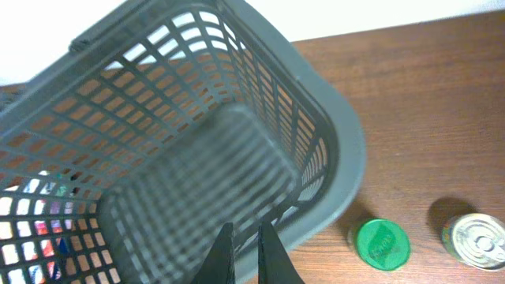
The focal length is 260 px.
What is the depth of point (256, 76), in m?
0.315
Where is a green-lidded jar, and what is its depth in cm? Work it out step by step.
Location: (377, 237)
Edges: (363, 260), (397, 226)
Apparent span = sqrt((397 - 363)^2 + (260 - 226)^2) = 48 px
True span: about 6.4 cm
Distance from the camera = focal length * true span / apparent span = 260 * 6.4 / 48 = 34.7 cm
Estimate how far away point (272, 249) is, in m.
0.071
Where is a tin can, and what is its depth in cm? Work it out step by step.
Location: (472, 231)
Edges: (473, 214), (473, 266)
Apparent span = 266 - 214 = 52 px
True span: about 7.1 cm
Distance from the camera = focal length * true span / apparent span = 260 * 7.1 / 52 = 35.5 cm
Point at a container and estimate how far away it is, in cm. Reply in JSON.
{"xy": [188, 132], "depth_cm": 50.6}
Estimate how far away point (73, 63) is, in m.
0.290
